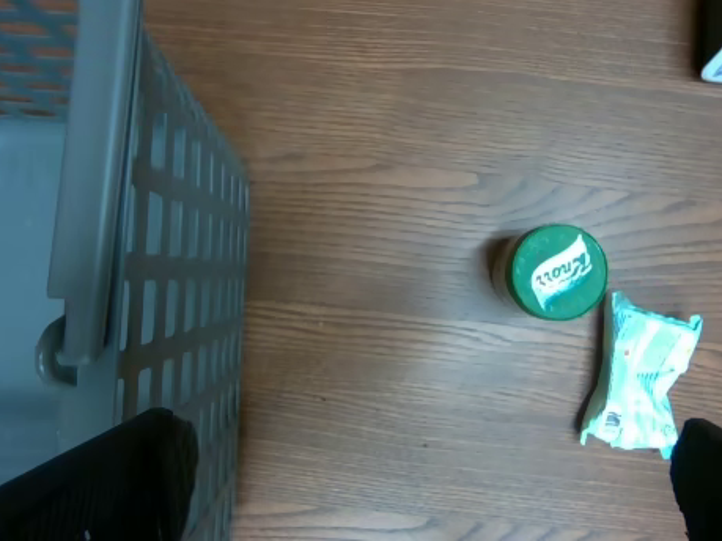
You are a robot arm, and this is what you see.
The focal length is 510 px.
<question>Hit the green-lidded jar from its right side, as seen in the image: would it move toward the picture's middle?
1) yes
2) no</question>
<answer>1)</answer>
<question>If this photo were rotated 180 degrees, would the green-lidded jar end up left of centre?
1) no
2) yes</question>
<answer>2)</answer>
